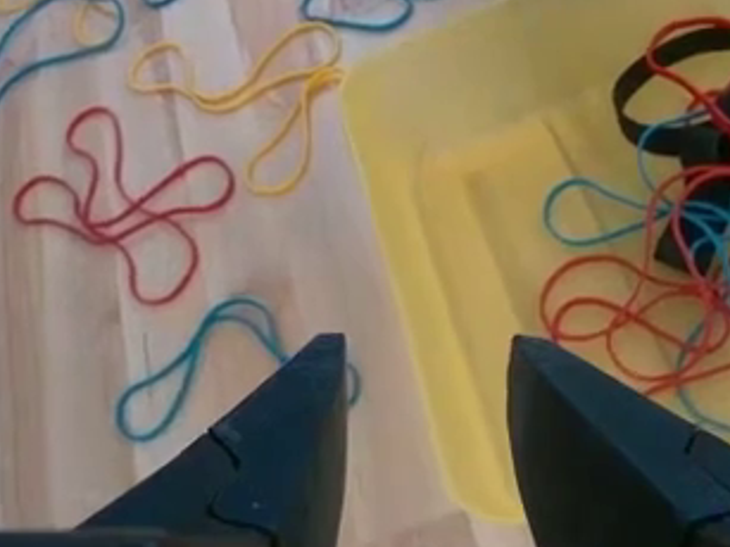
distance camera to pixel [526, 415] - 0.097 metres
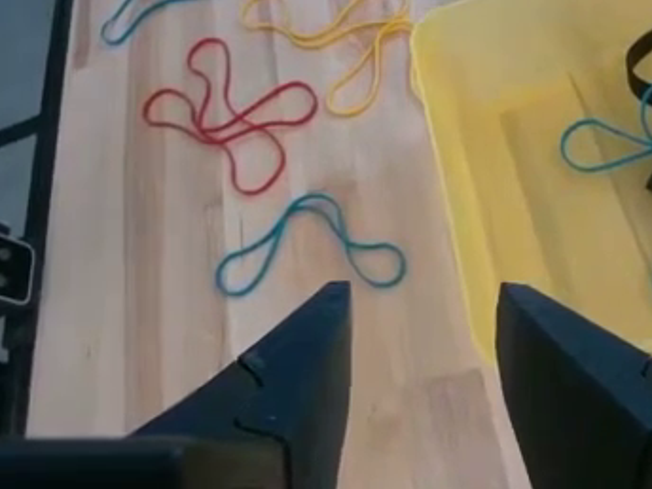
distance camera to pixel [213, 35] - 0.459 metres
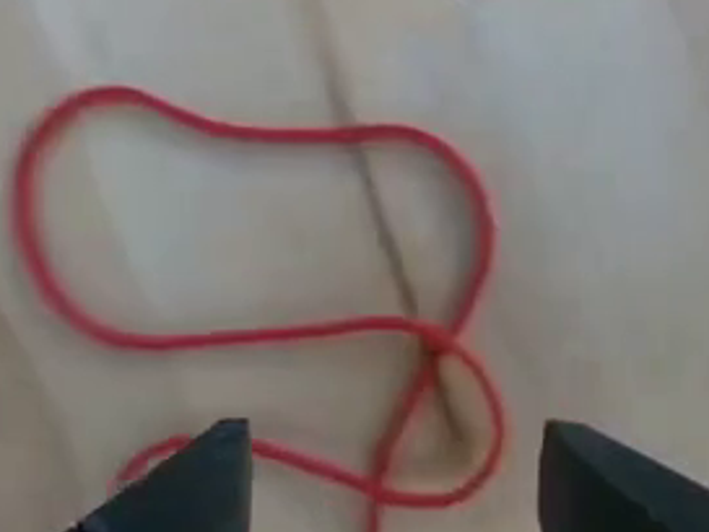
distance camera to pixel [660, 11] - 0.125 metres
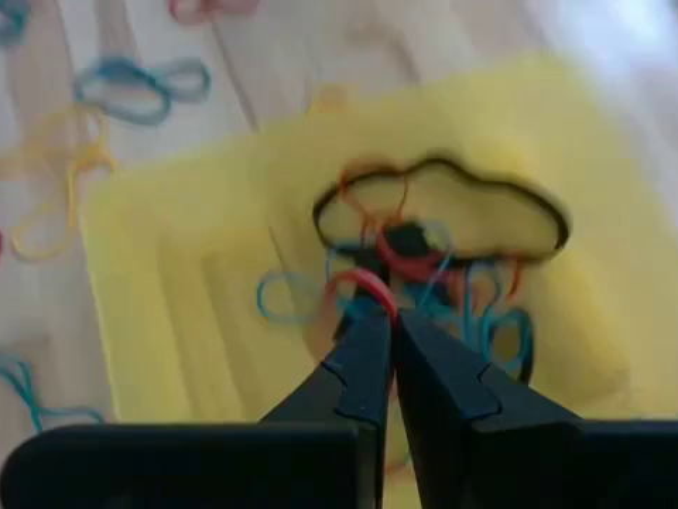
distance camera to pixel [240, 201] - 0.282 metres
